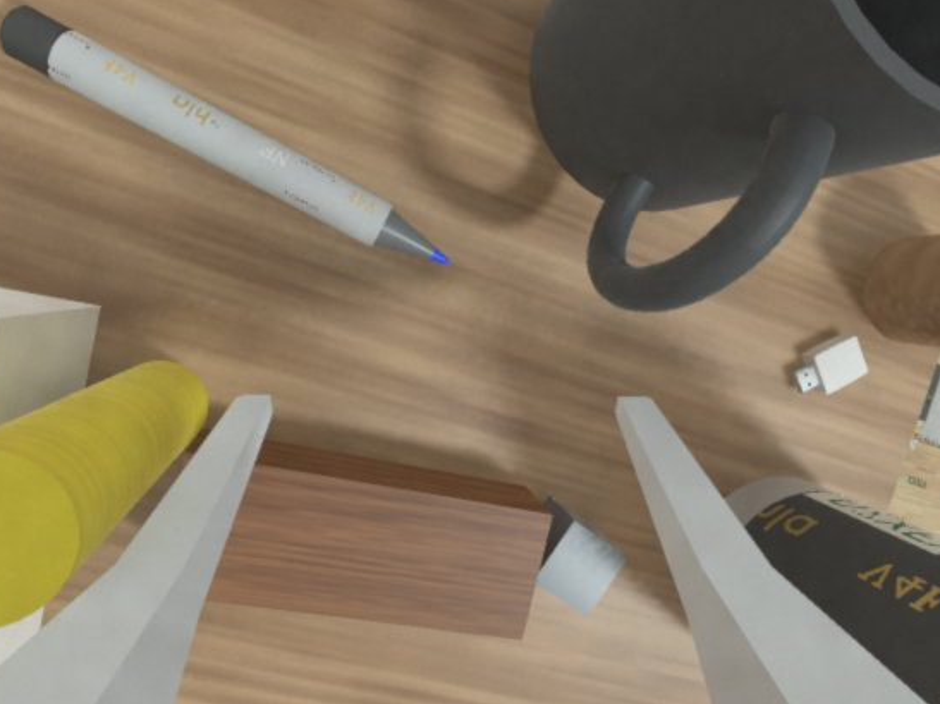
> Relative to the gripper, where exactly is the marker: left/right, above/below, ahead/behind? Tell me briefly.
6cm left, 5cm up and 5cm forward.
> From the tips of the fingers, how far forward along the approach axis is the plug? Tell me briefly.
Looks like 6cm.
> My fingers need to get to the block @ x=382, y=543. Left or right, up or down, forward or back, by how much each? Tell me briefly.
Move 2cm left, 5cm down and 0cm forward.
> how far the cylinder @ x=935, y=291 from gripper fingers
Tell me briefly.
16cm.
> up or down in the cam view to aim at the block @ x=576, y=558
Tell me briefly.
Shift down.
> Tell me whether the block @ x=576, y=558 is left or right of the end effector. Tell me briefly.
For the block @ x=576, y=558, it's right.
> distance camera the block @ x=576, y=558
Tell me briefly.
That's 17cm.
